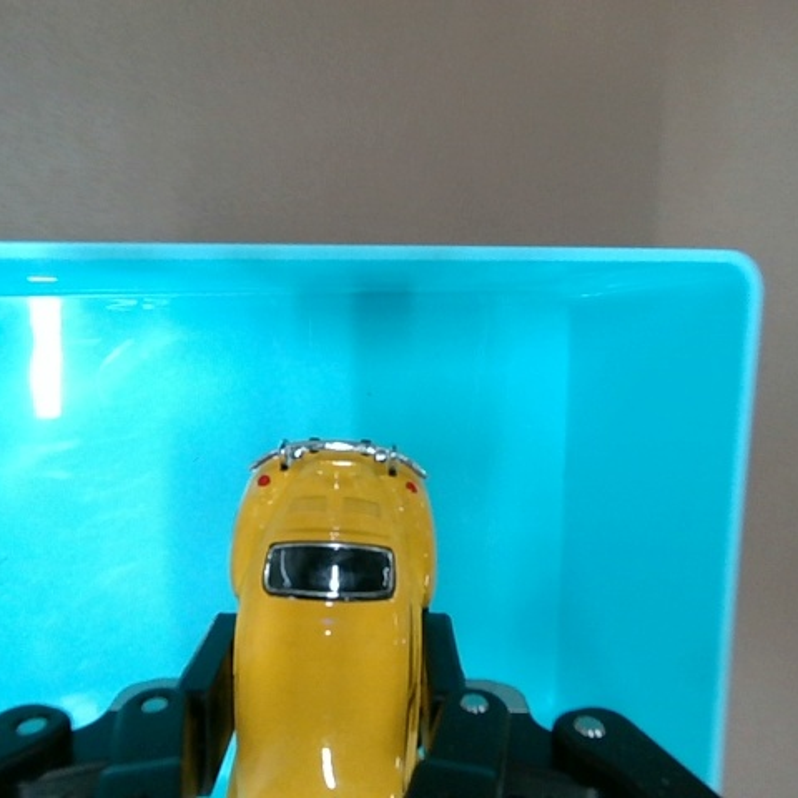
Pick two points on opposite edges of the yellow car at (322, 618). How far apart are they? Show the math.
Physical size: about 3.8 cm
Edges: (239, 617), (422, 620)
Apparent size = sqrt((422 - 239)^2 + (620 - 617)^2) = 183 px
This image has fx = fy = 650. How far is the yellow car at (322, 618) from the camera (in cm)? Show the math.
Distance from the camera = focal length * physical size / apparent size = 650 * 3.8 / 183 = 13.5 cm
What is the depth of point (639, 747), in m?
0.10
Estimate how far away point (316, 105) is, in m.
0.24
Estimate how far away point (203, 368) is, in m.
0.24
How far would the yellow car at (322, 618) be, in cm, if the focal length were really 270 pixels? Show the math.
Distance from the camera = focal length * physical size / apparent size = 270 * 3.8 / 183 = 5.6 cm
